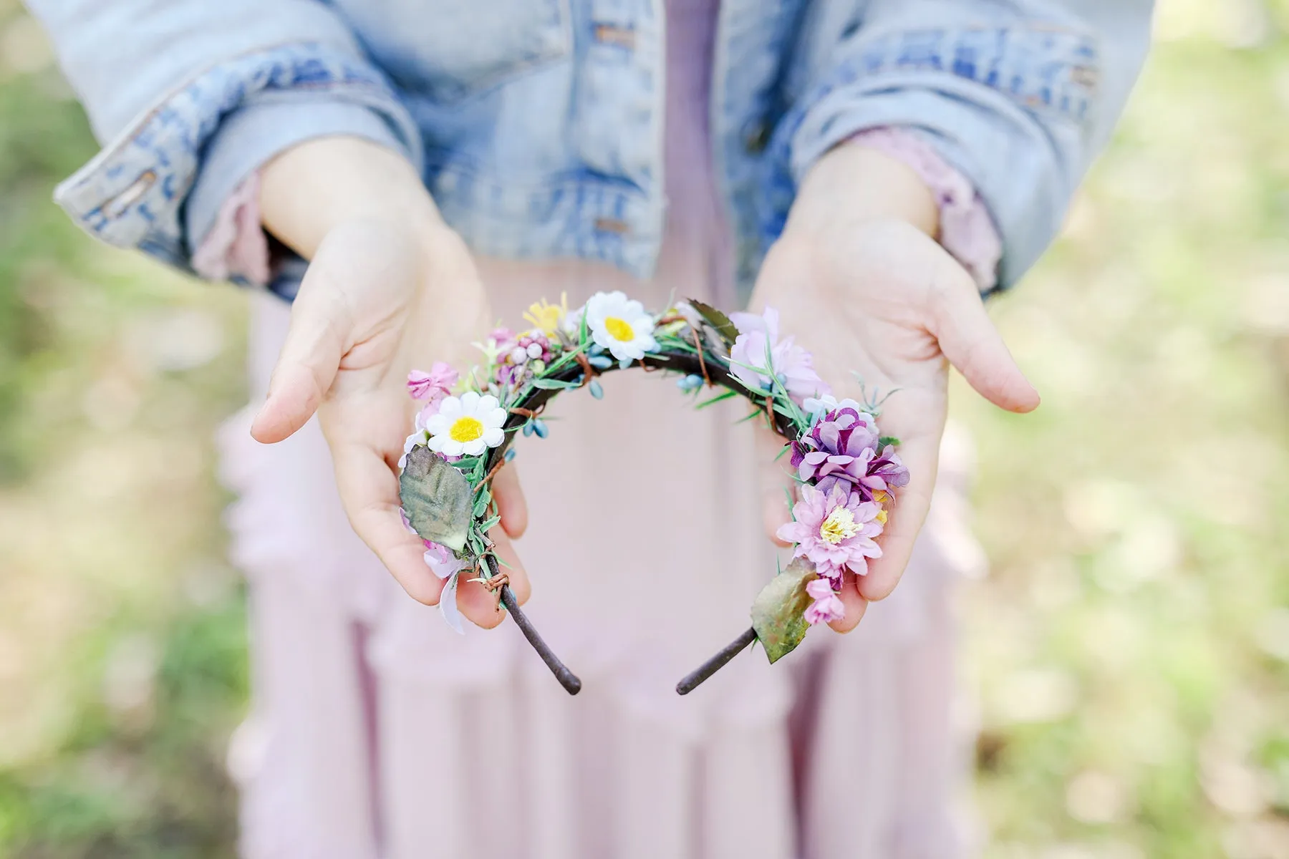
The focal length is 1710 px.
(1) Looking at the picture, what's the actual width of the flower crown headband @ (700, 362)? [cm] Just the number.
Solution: 15.9
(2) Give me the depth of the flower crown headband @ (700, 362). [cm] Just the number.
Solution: 57.3
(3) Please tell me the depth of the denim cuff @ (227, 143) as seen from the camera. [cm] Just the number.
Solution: 59.6
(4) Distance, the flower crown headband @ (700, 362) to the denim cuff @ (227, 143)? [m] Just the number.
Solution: 0.183
